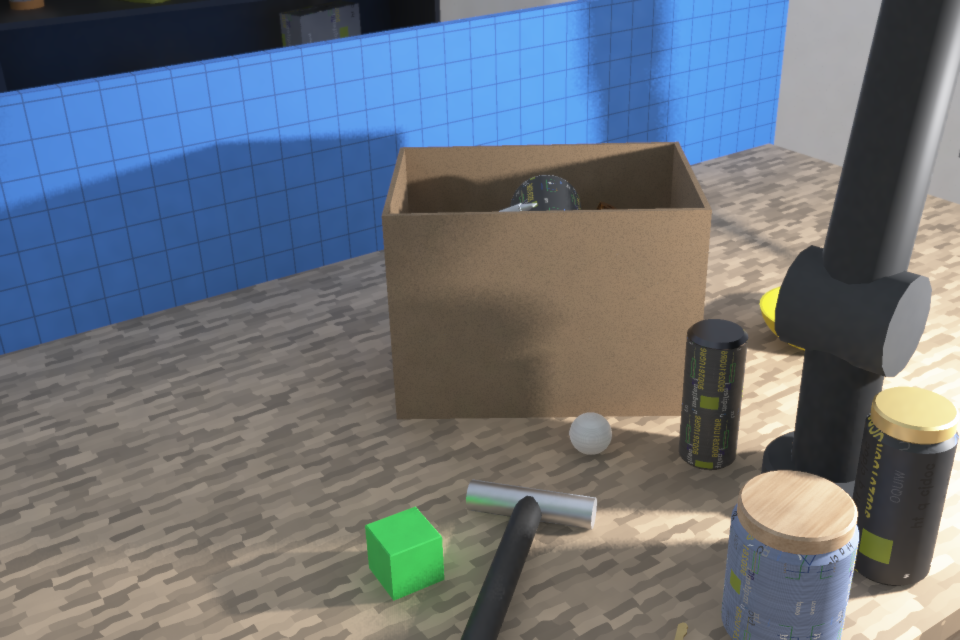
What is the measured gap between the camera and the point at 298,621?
0.806m

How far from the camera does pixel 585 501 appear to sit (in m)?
0.887

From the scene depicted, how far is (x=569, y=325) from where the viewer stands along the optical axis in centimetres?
100.5

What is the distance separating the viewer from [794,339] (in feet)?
2.802

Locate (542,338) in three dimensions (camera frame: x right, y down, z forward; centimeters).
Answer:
(6.0, 1.8, 101.2)

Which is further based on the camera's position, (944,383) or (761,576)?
(944,383)

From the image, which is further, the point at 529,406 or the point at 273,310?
the point at 273,310

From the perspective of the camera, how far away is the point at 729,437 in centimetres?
94.9

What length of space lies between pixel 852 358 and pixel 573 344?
279 millimetres

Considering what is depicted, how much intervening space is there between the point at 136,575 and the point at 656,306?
0.519m

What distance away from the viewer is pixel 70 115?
3.759 feet

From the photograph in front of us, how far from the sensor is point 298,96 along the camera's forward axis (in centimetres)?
128.7

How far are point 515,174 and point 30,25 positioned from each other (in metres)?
1.181

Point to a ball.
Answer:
(590, 433)

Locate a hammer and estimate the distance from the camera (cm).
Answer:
(516,542), 84.4 cm

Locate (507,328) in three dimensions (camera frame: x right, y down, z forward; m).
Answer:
(0.026, 0.008, 1.008)

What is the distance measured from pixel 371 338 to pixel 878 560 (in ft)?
2.014

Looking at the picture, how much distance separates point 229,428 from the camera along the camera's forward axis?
3.448 ft

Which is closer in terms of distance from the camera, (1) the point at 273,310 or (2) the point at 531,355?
(2) the point at 531,355
